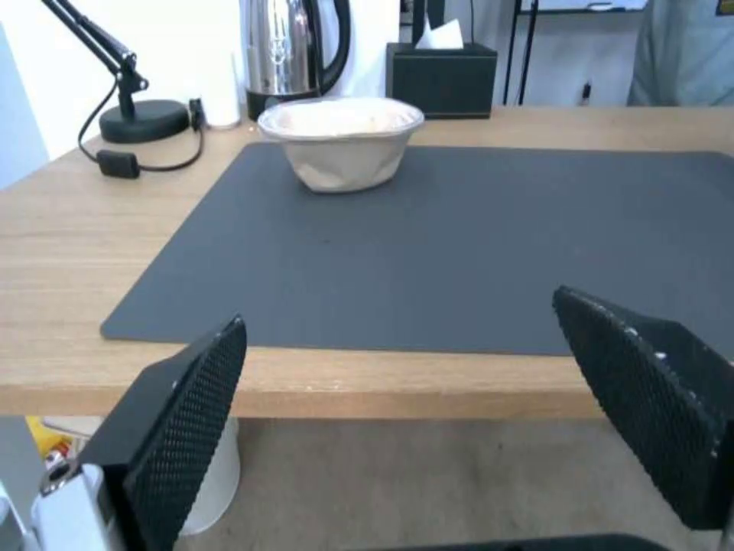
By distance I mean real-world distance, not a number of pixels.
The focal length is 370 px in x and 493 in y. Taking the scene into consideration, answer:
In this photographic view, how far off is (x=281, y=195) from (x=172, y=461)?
39.7 cm

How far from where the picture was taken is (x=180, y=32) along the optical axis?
77.0 cm

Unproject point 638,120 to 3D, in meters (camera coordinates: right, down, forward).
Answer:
(0.550, -0.246, 0.743)

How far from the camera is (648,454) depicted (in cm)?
8.3

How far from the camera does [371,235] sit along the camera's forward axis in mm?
386

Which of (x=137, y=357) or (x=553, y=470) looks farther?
(x=553, y=470)

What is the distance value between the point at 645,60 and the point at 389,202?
1177 mm

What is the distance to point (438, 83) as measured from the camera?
700 mm

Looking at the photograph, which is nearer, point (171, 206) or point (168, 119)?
point (171, 206)

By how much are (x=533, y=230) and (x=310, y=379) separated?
11.09 inches

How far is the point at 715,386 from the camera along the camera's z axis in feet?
0.237

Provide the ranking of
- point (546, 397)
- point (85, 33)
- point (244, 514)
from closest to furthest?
point (546, 397)
point (85, 33)
point (244, 514)

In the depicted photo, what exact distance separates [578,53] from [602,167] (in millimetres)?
2431

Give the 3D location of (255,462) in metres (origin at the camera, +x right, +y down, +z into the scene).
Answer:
(-0.314, 0.385, 1.055)

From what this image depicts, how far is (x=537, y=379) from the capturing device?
0.798ft

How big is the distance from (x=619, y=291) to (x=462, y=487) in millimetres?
834

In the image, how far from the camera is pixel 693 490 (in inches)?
2.84

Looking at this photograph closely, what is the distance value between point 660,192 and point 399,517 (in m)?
0.791

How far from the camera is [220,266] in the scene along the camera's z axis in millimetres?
338

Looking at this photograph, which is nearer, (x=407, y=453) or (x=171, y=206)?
(x=171, y=206)

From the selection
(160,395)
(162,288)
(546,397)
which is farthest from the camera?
(162,288)

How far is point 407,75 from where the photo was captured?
2.247 feet

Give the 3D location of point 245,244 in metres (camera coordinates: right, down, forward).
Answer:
(-0.120, -0.028, 0.369)
